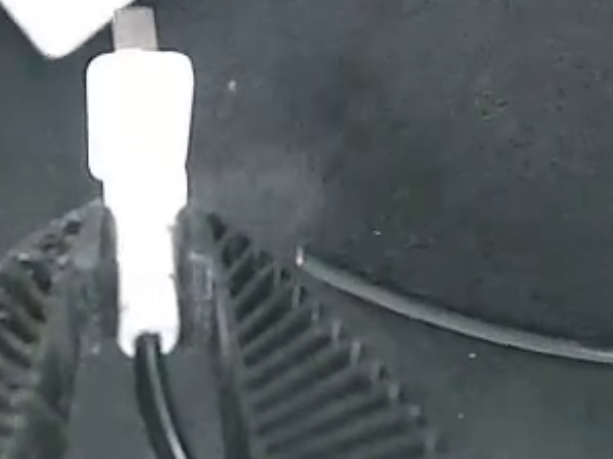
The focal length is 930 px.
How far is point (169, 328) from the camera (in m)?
0.125
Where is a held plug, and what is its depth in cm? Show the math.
Location: (140, 122)
Edge pixels: (101, 182), (188, 182)
Apparent size = 188 - 101 = 87 px
Real size ≈ 1.3 cm
Distance from the camera = focal length * real size / apparent size = 930 * 1.3 / 87 = 13.9 cm
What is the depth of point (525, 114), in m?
0.215
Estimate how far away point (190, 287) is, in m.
0.124
